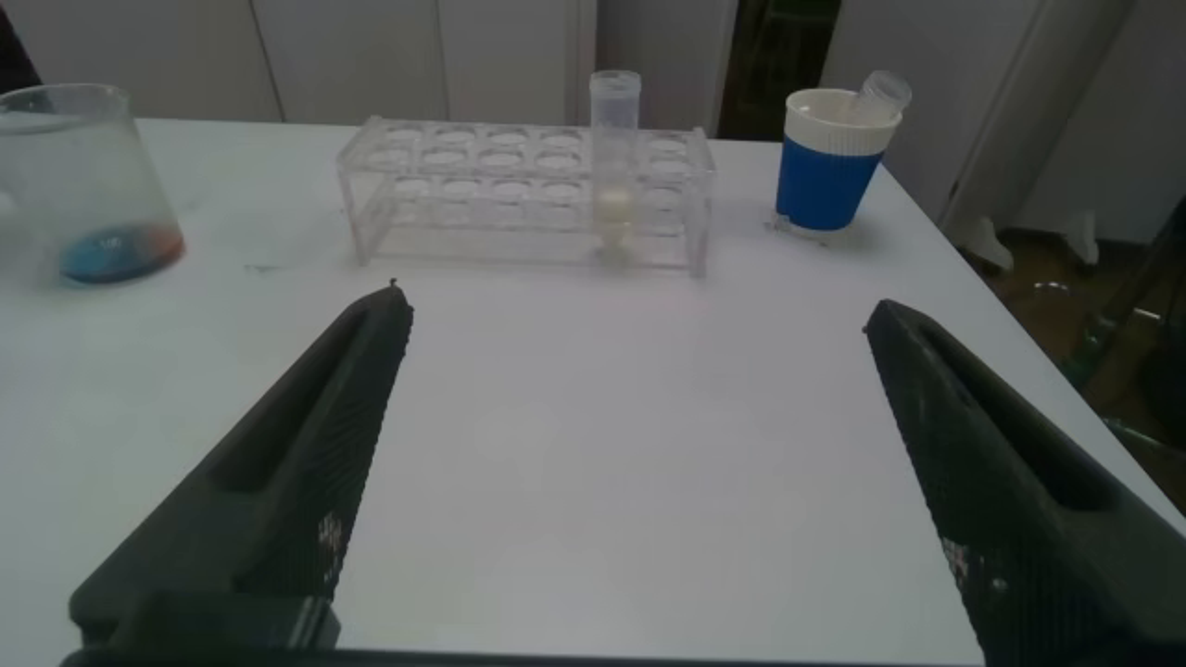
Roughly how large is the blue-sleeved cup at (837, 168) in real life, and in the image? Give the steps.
Real size ≈ 10.2 cm
Opposite edges: (831, 231), (845, 91)
Size in pixels = √((845 - 831)² + (231 - 91)²) = 141 px
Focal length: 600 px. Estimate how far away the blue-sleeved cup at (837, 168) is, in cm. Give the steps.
Depth = focal length · real size / size in pixels = 600 · 10.2 / 141 = 43.4 cm
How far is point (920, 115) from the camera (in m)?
1.436
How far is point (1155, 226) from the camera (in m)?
1.704
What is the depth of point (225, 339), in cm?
34.9
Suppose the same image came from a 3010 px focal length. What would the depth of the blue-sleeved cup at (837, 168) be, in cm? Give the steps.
Depth = focal length · real size / size in pixels = 3010 · 10.2 / 141 = 217.7 cm
